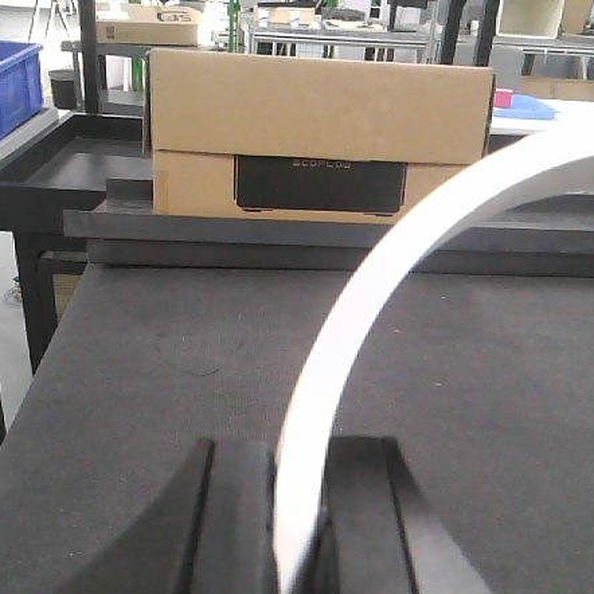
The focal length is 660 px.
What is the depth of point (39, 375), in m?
0.721
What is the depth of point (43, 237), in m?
1.480
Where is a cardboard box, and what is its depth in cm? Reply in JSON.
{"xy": [268, 137], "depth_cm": 93.1}
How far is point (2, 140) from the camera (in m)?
1.556
